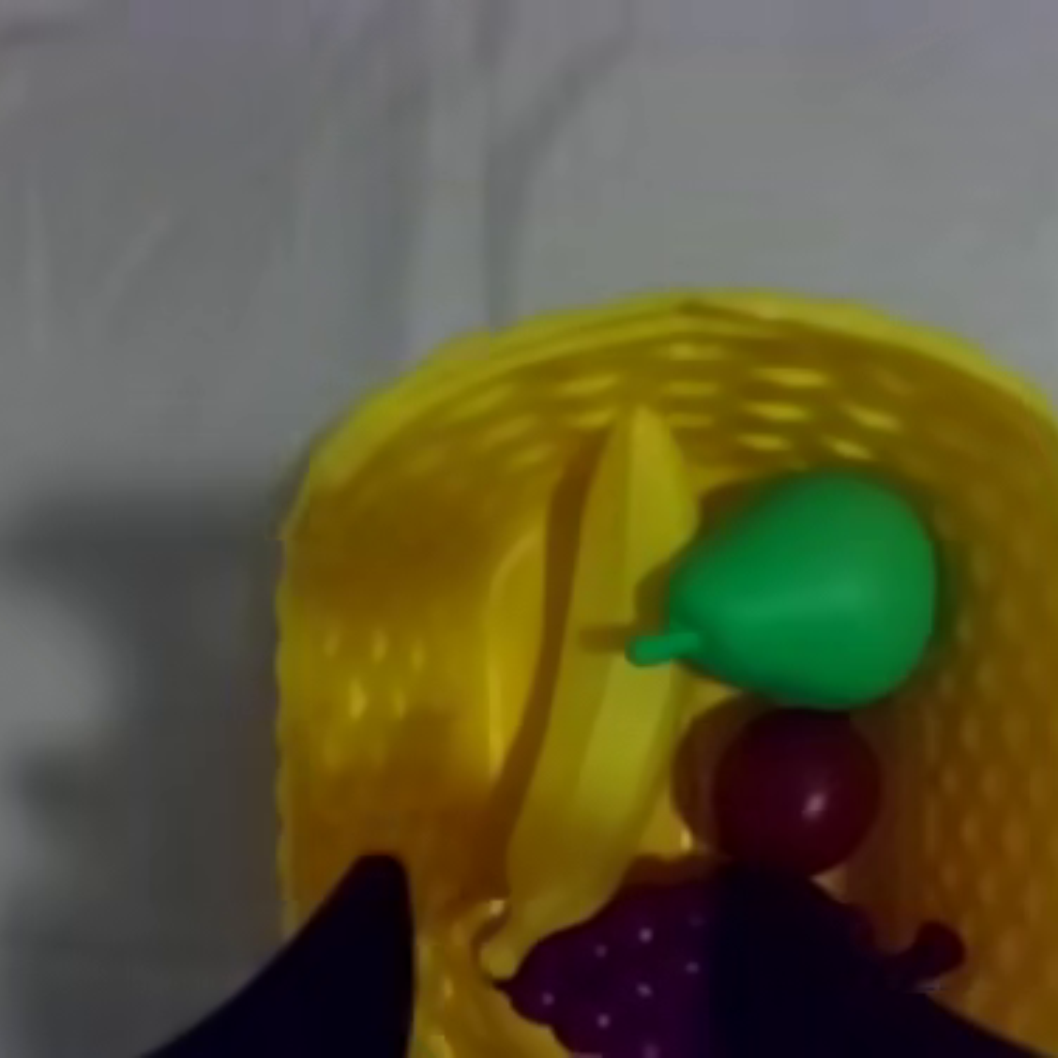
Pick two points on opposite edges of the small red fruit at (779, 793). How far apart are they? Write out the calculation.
Actual size ≈ 4.7 cm
Edge pixels: (710, 793), (879, 793)
Apparent size = 879 - 710 = 169 px
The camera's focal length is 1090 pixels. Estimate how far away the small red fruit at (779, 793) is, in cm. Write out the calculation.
Depth = focal length × actual size / apparent size = 1090 × 4.7 / 169 = 30.3 cm
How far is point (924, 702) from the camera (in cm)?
29.2
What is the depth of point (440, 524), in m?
0.294
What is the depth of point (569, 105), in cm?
35.3
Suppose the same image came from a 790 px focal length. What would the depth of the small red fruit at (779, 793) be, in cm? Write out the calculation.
Depth = focal length × actual size / apparent size = 790 × 4.7 / 169 = 22.0 cm
